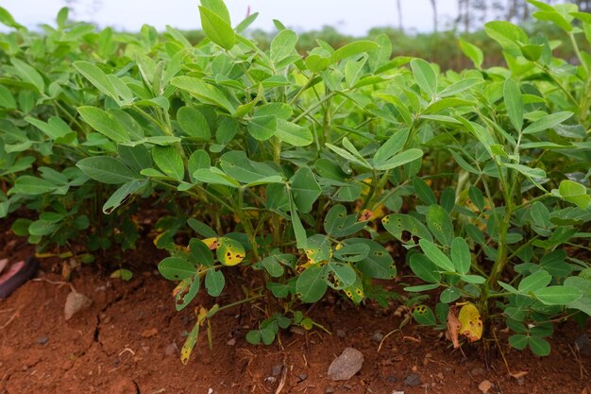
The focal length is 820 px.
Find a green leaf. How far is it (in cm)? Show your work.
Location: (107, 170)
Endpoints: (76, 163), (140, 178)
Apparent size = √((140 − 76)² + (178 − 163)²) = 66 px
Actual size ≈ 5.5 cm
Depth = focal length × actual size ÷ apparent size = 820 × 5.5 ÷ 66 = 68.3 cm
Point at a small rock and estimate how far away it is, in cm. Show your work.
Location: (346, 365)
Endpoints: (330, 378), (361, 352)
Apparent size = √((361 − 330)² + (378 − 352)²) = 40 px
Actual size ≈ 3.7 cm
Depth = focal length × actual size ÷ apparent size = 820 × 3.7 ÷ 40 = 75.8 cm
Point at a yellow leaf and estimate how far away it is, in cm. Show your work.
Location: (470, 322)
Endpoints: (467, 302), (473, 341)
Apparent size = √((473 − 467)² + (341 − 302)²) = 39 px
Actual size ≈ 3.4 cm
Depth = focal length × actual size ÷ apparent size = 820 × 3.4 ÷ 39 = 71.5 cm
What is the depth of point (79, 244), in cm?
99.1
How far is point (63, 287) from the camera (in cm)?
94.5
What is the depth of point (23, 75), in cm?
85.0
